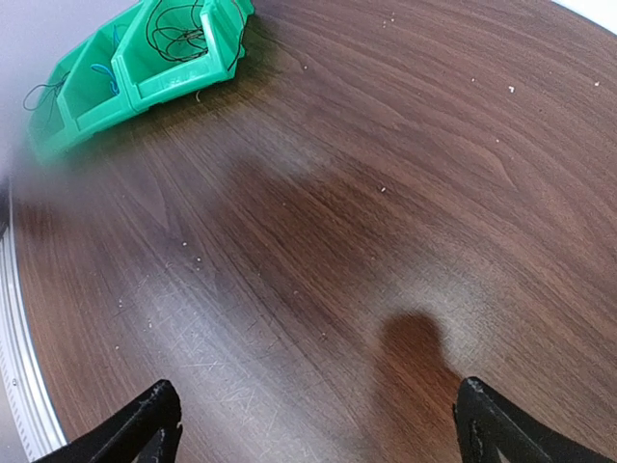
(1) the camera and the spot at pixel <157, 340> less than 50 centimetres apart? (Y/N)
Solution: Y
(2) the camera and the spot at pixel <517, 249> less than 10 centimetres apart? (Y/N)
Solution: N
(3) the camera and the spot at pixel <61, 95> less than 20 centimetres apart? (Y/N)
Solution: N
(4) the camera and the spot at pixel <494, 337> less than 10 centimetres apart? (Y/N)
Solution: N
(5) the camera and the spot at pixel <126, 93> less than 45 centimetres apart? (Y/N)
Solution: Y
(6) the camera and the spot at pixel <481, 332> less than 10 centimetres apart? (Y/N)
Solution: N
